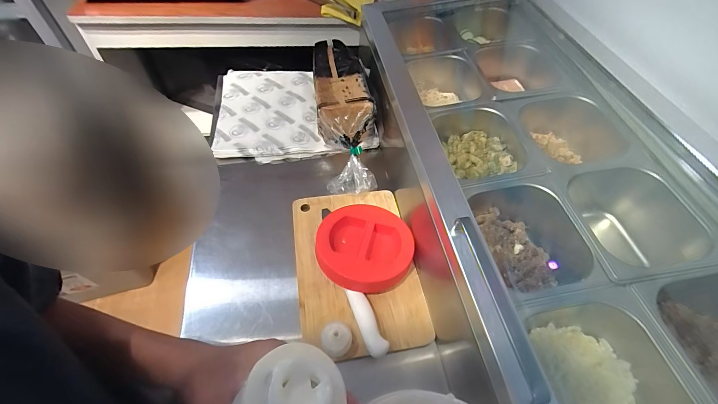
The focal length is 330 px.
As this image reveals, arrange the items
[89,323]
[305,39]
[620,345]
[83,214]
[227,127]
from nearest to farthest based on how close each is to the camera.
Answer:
[89,323], [620,345], [227,127], [305,39], [83,214]

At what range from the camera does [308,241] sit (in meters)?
0.58

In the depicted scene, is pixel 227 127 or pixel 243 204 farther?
pixel 227 127

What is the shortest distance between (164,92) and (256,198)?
103.9 centimetres

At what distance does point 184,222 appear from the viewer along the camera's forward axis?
1404 millimetres

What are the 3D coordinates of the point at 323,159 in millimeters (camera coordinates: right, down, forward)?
(-81, -95, 728)

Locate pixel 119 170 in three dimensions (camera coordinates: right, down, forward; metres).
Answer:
(-0.967, -0.125, 1.313)

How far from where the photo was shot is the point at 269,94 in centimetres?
83.1

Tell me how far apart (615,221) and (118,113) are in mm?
1478

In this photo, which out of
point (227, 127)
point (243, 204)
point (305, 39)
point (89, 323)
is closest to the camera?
point (89, 323)

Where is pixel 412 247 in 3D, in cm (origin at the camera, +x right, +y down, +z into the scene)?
(8.9, 7.6, 54.4)

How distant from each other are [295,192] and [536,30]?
0.66 metres

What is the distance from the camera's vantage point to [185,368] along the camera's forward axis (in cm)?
28.1

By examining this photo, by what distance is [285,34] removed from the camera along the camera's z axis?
995 mm

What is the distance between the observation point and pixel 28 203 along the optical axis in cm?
124.5

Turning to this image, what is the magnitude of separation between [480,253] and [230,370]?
0.28 meters

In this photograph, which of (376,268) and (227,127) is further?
(227,127)

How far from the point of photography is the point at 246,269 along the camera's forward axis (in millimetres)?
556

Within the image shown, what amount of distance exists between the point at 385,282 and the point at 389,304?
4.9 cm

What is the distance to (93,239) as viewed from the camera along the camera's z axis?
4.417ft

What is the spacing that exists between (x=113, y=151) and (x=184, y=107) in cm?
31.3

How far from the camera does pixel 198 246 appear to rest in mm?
563

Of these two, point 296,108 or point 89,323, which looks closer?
point 89,323
